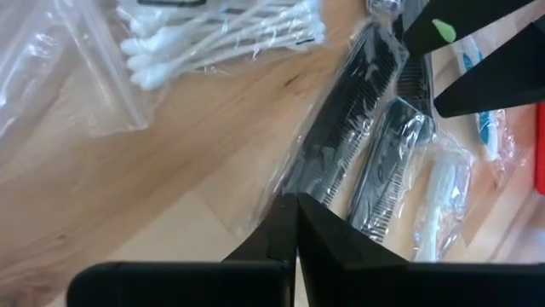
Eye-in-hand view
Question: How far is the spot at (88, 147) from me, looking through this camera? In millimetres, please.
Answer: 88mm

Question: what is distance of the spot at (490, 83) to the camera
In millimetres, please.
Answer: 130mm

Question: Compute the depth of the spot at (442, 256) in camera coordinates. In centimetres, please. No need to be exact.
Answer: 19cm

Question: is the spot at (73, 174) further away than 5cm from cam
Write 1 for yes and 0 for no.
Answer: 1

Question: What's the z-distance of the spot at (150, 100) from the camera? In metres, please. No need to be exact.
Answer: 0.10m

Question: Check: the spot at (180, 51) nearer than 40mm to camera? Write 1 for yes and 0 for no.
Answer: 0

